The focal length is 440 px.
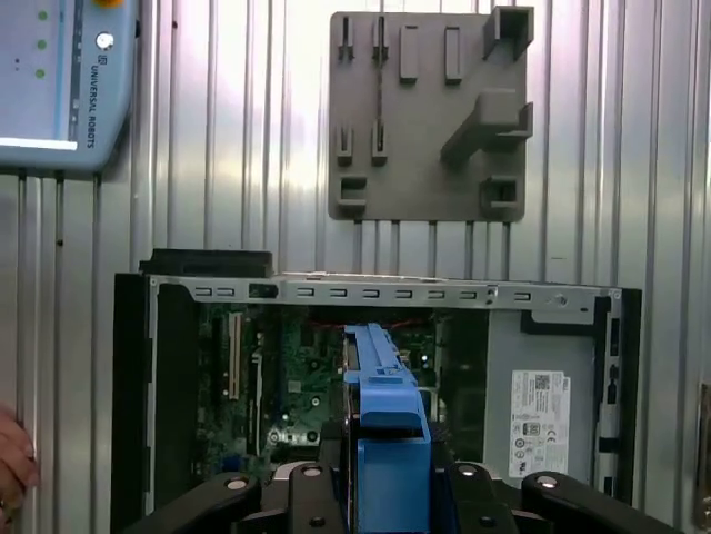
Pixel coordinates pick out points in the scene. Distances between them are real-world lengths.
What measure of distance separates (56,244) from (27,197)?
0.058 meters

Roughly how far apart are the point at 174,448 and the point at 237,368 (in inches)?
3.87

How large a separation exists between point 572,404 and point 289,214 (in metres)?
0.316

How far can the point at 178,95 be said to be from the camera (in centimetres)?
46.9

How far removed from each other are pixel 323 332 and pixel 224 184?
7.45 inches

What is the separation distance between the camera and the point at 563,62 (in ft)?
1.552

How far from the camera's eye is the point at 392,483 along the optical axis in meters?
0.124

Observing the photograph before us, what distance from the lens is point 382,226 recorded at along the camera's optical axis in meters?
0.471

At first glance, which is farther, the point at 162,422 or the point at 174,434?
the point at 174,434

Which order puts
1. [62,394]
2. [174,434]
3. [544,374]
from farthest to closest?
[62,394] > [174,434] > [544,374]

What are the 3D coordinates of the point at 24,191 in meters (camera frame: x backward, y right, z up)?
(-0.468, -0.352, 0.086)

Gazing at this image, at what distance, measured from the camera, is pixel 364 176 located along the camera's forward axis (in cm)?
42.8

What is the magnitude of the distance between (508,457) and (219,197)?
0.366 meters

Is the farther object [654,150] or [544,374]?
[654,150]

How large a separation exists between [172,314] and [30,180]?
0.940 feet

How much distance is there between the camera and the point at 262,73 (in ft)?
1.540

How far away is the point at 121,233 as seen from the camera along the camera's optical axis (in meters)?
0.470

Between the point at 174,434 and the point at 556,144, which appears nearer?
the point at 174,434

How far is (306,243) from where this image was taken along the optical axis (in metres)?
0.472

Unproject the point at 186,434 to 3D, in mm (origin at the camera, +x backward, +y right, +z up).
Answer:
(-405, -154, -150)

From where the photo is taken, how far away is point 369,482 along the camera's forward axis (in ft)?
0.409

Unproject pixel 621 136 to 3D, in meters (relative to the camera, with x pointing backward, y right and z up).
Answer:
(-0.474, 0.292, 0.147)

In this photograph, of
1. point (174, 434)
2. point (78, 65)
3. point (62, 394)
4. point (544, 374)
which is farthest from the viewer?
point (62, 394)
